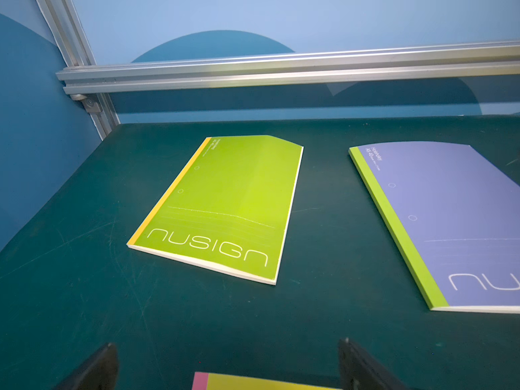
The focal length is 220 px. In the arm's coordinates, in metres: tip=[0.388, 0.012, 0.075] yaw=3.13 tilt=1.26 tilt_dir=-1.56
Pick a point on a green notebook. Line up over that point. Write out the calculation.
Green notebook: pixel (216, 207)
Going straight down, the gripper lands at: (237, 378)
Error right in the picture ≈ -0.019 m
Error up in the picture ≈ 0.146 m
Picture right, in the arm's axes = (cos(yaw), sin(yaw)) = (cos(3.13), sin(3.13)) = (-1.000, 0.012)
Picture up, in the arm's axes = (-sin(yaw), cos(yaw)) = (-0.012, -1.000)
Move = error right × picture right + error up × picture up = -0.019 × (-1.000, 0.012) + 0.146 × (-0.012, -1.000) = (0.017, -0.146) m
Target = tip + move = (0.388, 0.012) + (0.017, -0.146) = (0.405, -0.134) m
Distance to move = √(0.017² + (-0.146)²) = 0.147 m
Already lined up (within 0.02 m)? 0.147 ≥ 0.02, so no
